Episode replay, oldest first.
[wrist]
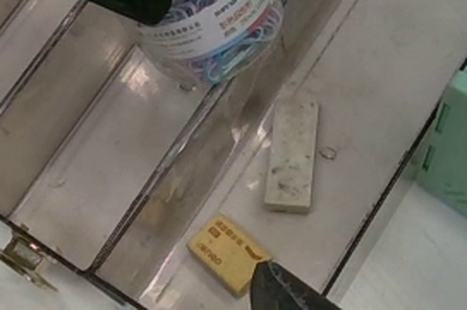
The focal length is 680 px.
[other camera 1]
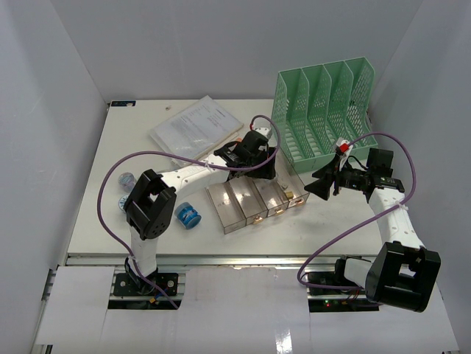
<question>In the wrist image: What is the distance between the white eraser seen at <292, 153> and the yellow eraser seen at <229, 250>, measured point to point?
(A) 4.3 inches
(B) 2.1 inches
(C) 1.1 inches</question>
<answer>(B)</answer>
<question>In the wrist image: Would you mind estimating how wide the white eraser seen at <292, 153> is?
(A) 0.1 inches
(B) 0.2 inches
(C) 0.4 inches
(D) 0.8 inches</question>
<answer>(D)</answer>
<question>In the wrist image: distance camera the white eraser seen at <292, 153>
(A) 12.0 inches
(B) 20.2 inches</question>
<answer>(A)</answer>
